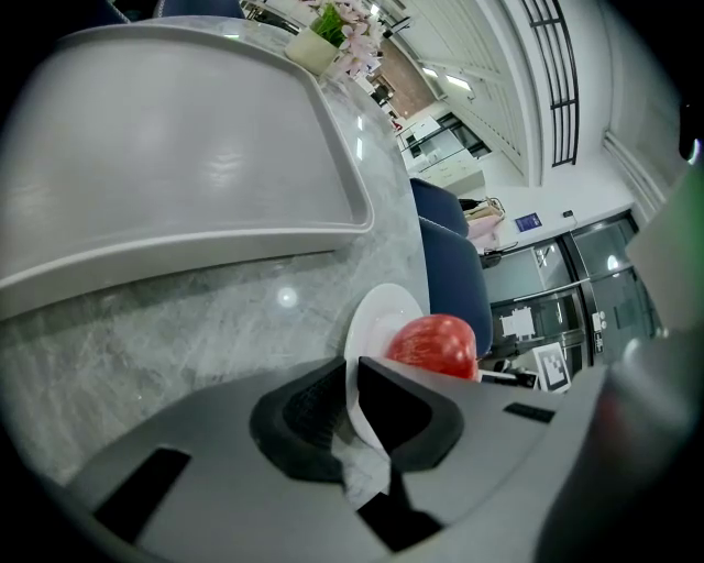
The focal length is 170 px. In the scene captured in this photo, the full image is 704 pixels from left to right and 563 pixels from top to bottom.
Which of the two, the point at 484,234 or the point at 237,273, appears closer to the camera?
the point at 237,273

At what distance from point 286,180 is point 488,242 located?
3393mm

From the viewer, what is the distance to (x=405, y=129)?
14.095ft

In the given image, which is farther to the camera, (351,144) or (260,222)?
(351,144)

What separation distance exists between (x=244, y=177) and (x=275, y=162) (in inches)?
1.15

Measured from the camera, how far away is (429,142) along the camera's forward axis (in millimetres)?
3871

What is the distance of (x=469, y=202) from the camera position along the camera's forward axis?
2.545 m

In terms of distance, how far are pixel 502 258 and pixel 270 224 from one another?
3931 millimetres

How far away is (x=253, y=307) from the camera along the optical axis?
0.267ft

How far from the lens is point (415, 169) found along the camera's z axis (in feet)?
12.642

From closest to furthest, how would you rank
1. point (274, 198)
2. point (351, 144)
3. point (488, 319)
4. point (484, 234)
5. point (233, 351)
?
point (233, 351), point (274, 198), point (351, 144), point (488, 319), point (484, 234)

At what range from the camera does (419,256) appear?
0.282 metres

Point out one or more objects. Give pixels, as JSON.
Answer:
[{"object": "tray", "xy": [164, 164]}, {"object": "flowers", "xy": [336, 29]}, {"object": "apple", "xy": [433, 343]}]

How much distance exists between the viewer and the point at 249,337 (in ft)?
0.248

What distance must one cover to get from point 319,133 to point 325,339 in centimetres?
18.7

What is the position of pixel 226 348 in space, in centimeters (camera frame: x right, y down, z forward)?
(-6.0, 3.3, 6.5)

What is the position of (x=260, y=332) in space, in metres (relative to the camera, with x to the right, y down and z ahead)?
(-0.049, 0.029, 0.081)

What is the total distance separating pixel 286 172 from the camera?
0.325ft
